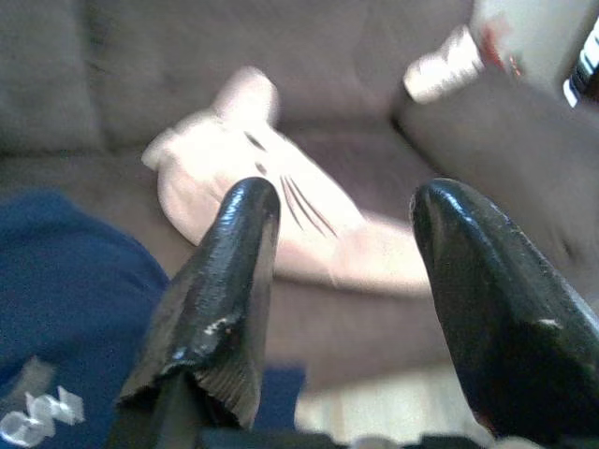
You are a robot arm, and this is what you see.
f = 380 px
> Who's farther from the camera here, pixel x=192, y=283 or pixel x=357, y=18? Tell me briefly.
Pixel x=357, y=18 is further.
> please estimate depth for pixel x=367, y=55
Tell me briefly.
Approximately 33 in.
> Estimate the camera's range to pixel x=486, y=238. Tell me briefly.
3 in.
> Which is the more distant of pixel x=242, y=136 and pixel x=274, y=94? Tell me briefly.
Probably pixel x=274, y=94.
